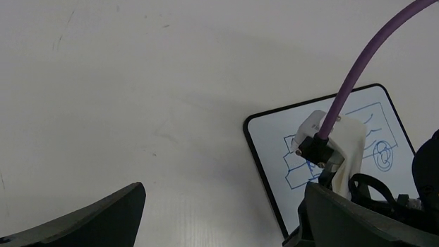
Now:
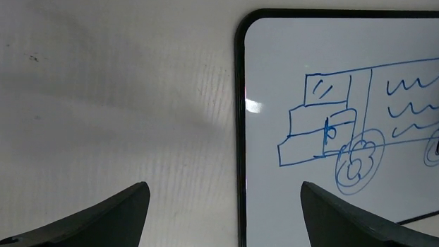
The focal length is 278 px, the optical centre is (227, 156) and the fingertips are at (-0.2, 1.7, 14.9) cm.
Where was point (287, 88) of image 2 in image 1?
[277, 145]
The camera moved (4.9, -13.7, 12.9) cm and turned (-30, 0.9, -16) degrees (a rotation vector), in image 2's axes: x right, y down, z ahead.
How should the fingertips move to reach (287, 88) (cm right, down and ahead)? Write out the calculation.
In image 1: (277, 145)
Lens distortion: small
With the camera's turn undone = (277, 145) rotated by (30, -0.9, 16) degrees = (304, 1)
Shift in y = 1 - 88 = -87 px
Pixels from centre = 1 - 156 = -155 px
Depth = (focal length × move down - pixels from centre × move ahead) / shift = (278 × (-13.7) - (-155) × 12.9) / (-87) = (-3808.6 - (-1999.5)) / (-87) = -1809.1 / (-87) = 20.8 cm
Right of the camera = (x - centre x) × depth / focal length = (287 - 227) × 20.8 / 278 = 4.5 cm
Down from the camera = (y - centre y) × depth / focal length = (88 - 156) × 20.8 / 278 = -5.1 cm
Offset = (right, down, depth) - fingertips = (4.5, -5.1, 20.8) - (-0.2, 1.7, 14.9) = (4.7, -6.8, 5.9) cm
Would closing now pinch that exact spot? no
